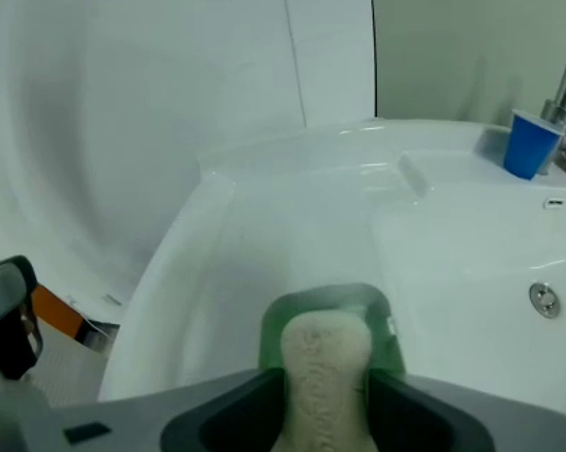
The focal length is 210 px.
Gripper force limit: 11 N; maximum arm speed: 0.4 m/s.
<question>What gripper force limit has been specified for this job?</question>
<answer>11 N</answer>
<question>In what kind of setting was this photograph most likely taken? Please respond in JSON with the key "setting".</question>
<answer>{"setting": "bathroom or washroom"}</answer>
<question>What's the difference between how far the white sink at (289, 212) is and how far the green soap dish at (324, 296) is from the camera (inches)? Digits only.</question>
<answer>4.2</answer>
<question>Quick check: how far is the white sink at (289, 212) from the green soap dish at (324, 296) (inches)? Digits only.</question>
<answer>4.8</answer>
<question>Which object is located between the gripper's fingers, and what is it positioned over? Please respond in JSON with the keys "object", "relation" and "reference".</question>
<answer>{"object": "bar of soap", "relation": "over", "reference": "green dish"}</answer>
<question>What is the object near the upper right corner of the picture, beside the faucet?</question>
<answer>A blue cup</answer>
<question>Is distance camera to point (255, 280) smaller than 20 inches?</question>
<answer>yep</answer>
